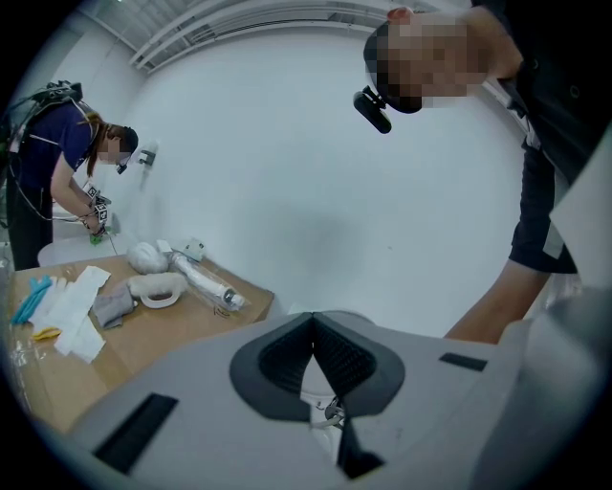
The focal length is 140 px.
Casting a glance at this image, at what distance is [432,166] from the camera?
49.8 cm

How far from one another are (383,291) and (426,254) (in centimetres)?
25.0

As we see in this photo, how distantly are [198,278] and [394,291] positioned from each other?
799 millimetres

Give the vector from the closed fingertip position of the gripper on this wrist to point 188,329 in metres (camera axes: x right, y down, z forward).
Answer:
(-0.339, 0.190, 0.187)

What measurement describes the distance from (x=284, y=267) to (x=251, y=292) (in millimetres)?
177

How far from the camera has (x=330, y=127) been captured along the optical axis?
0.547 meters

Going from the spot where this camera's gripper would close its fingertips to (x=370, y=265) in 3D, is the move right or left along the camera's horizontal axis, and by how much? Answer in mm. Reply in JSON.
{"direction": "right", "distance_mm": 248}

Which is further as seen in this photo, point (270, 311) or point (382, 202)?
point (270, 311)

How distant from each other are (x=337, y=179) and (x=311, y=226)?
222mm

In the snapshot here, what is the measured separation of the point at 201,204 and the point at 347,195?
2.348 feet

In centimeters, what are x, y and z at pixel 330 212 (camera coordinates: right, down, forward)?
(9.0, -12.0, 56.9)

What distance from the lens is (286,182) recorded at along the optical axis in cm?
58.2

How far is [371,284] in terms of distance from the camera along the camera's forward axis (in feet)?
1.846

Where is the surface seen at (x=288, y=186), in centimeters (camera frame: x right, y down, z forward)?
(-8.3, -23.9, 58.2)

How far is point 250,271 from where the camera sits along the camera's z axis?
0.619 m

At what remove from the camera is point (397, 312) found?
0.553 metres

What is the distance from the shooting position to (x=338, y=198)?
1.846 ft

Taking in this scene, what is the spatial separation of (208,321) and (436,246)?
0.913 meters

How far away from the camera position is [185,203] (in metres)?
0.646

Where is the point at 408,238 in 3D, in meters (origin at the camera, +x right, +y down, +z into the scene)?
(0.423, -0.016, 0.534)

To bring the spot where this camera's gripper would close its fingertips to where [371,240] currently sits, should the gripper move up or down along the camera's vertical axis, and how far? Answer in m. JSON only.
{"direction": "up", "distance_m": 0.061}

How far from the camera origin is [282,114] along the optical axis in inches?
22.30

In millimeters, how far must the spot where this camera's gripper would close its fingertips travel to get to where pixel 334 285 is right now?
498

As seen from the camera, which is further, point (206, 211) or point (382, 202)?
point (206, 211)

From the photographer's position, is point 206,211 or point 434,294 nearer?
point 434,294
